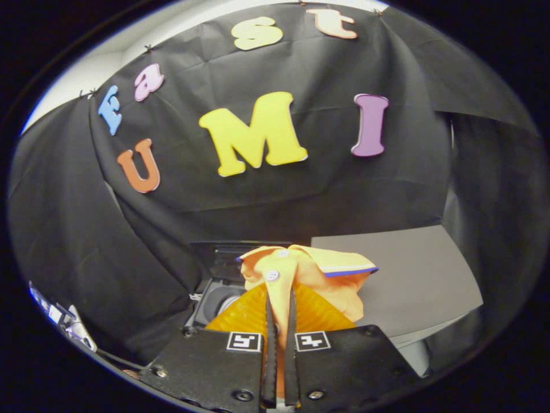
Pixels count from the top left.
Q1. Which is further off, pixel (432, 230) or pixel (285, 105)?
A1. Pixel (285, 105) is the more distant one.

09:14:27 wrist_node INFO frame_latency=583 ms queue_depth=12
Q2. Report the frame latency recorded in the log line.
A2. 583 ms

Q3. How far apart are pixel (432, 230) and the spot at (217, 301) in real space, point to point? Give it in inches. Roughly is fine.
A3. Somewhere around 30 inches.

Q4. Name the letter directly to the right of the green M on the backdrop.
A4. It's an I, but the M is yellow.

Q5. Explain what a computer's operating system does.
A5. It manages the computer's hardware and lets other programs run on it.

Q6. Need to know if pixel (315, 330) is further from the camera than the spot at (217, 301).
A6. No

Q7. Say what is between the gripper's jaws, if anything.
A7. The gripper is holding a piece of orange fabric with blue trim.

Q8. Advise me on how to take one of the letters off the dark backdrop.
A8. Hold the letter by its edges and ease it off slowly so the backdrop doesn't get pulled down.

